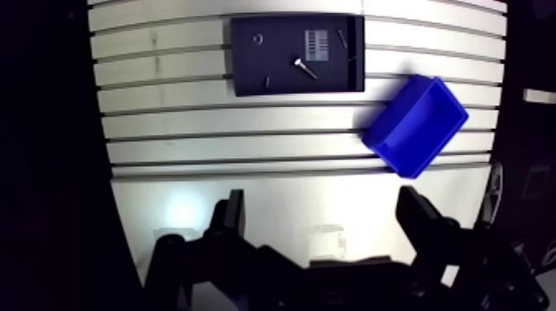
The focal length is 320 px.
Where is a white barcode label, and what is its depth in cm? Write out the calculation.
Pixel: (316, 41)
Opposite edges: (304, 45), (328, 45)
Size in the image = 328 - 304 = 24 px
Physical size ≈ 3.8 cm
Depth = focal length · physical size / size in the image = 320 · 3.8 / 24 = 50.7 cm
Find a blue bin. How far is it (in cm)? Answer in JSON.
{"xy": [417, 124], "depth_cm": 54.2}
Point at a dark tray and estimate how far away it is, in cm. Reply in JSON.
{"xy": [251, 70], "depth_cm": 49.7}
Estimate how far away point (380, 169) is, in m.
0.577
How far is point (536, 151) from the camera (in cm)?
158.3
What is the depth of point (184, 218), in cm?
59.4
